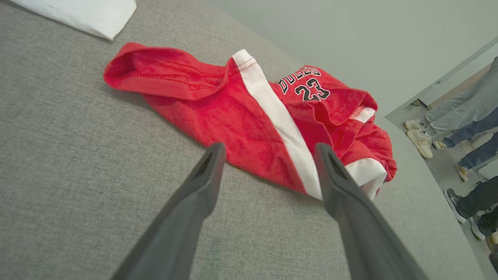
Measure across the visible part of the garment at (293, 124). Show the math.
True span ≈ 27.3 cm
Edge pixels: (117, 54), (396, 165)
Span in pixels = √((396 - 117)² + (165 - 54)²) = 300 px
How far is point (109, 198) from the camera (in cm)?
13.1
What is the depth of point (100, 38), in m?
0.18
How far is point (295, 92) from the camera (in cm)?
24.1
